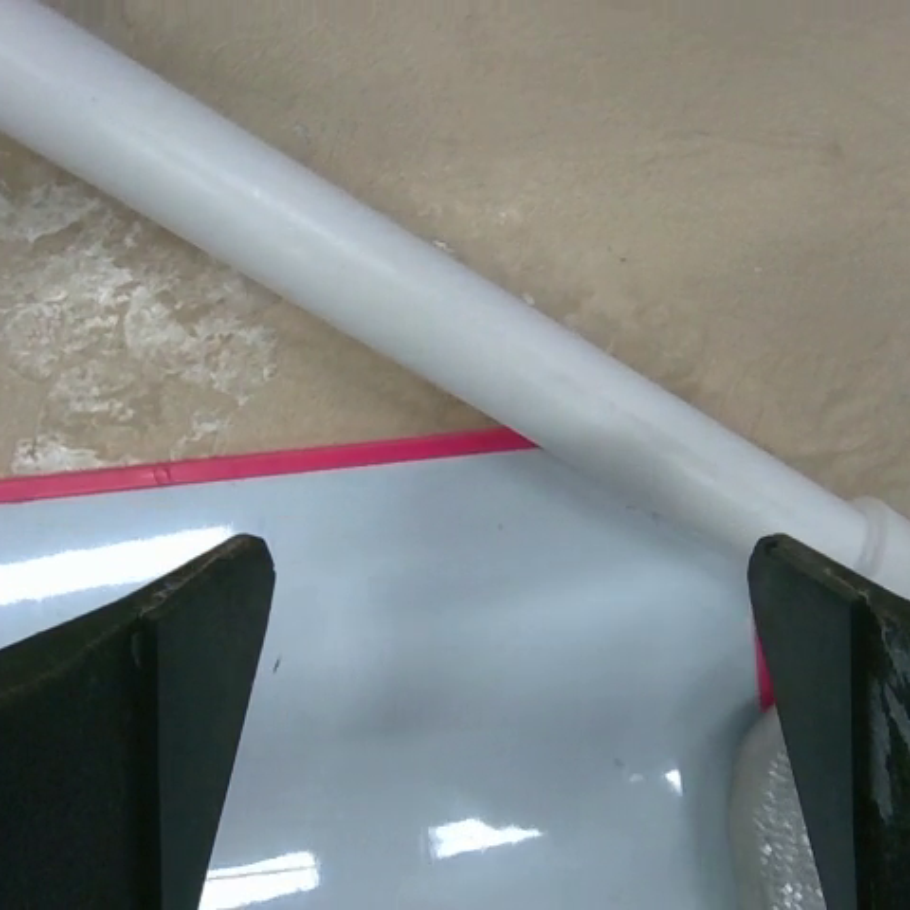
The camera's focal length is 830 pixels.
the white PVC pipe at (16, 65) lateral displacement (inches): left: 3.6
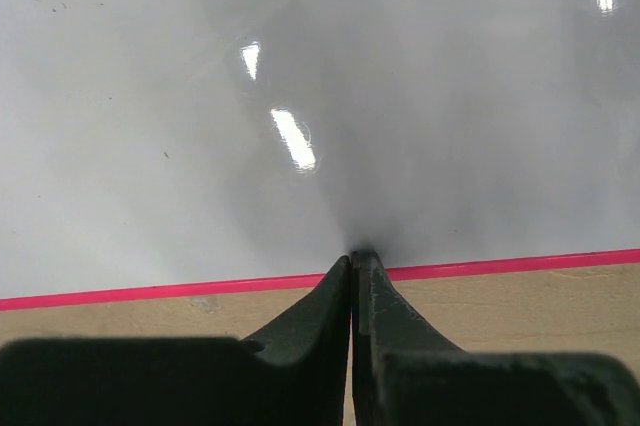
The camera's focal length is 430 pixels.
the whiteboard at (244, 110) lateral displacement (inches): left: 1.3
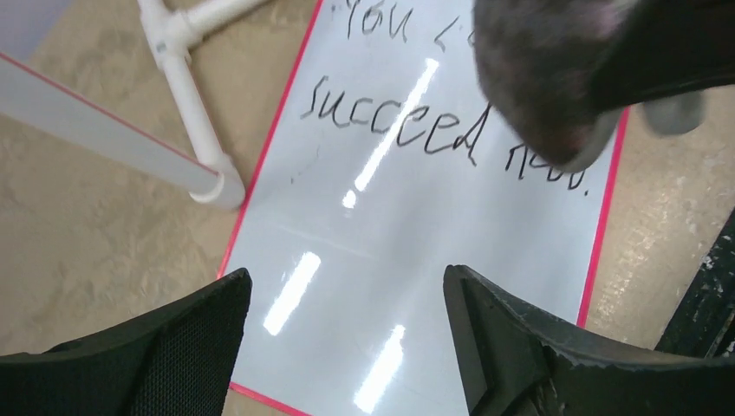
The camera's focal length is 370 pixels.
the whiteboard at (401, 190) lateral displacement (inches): right: 1.3
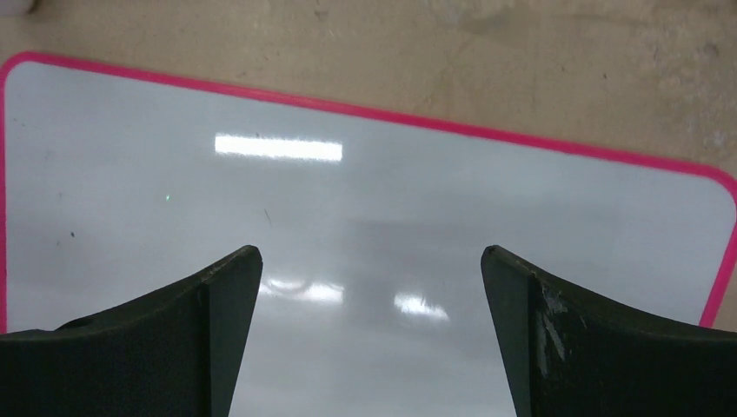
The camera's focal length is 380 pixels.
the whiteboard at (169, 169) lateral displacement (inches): left: 4.7
